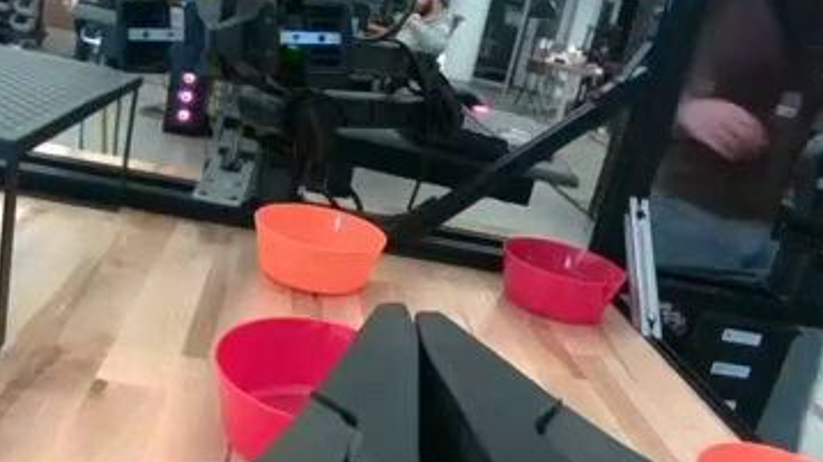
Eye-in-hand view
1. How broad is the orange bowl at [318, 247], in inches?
I'd estimate 4.0in.
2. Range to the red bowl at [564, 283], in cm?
It's roughly 65.6cm from the lens.
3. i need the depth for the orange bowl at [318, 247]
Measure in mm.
594mm from the camera.
